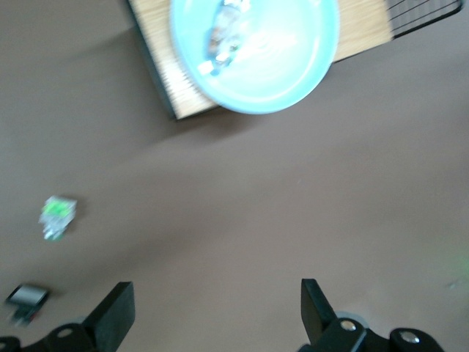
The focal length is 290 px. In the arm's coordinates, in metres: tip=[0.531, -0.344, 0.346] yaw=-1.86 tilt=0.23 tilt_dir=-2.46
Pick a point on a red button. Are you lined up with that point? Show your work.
Red button: at (223, 33)
Spot straight below the gripper: (193, 173)
Error right in the image ≈ 0.030 m
Error up in the image ≈ 0.178 m
Image right, in the arm's axes = (cos(yaw), sin(yaw)) = (cos(-1.86), sin(-1.86)) = (-0.285, -0.958)
Image up, in the arm's axes = (-sin(yaw), cos(yaw)) = (0.958, -0.285)
Move = error right × image right + error up × image up = 0.030 × (-0.285, -0.958) + 0.178 × (0.958, -0.285) = (0.162, -0.079) m
Target = tip + move = (0.531, -0.344) + (0.162, -0.079) = (0.693, -0.423) m
Length of the move = √(0.162² + (-0.079)²) = 0.180 m
Lined up (within 0.02 m)? 0.180 ≥ 0.02, so no
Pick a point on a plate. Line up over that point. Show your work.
Plate: at (272, 66)
Spot straight below the gripper: (193, 173)
Error right in the image ≈ 0.092 m
Error up in the image ≈ 0.153 m
Image right, in the arm's axes = (cos(yaw), sin(yaw)) = (cos(-1.86), sin(-1.86)) = (-0.285, -0.958)
Image up, in the arm's axes = (-sin(yaw), cos(yaw)) = (0.958, -0.285)
Move = error right × image right + error up × image up = 0.092 × (-0.285, -0.958) + 0.153 × (0.958, -0.285) = (0.120, -0.132) m
Target = tip + move = (0.531, -0.344) + (0.120, -0.132) = (0.651, -0.476) m
Length of the move = √(0.120² + (-0.132)²) = 0.178 m
Lined up before moving (within 0.02 m)? 0.178 ≥ 0.02, so no
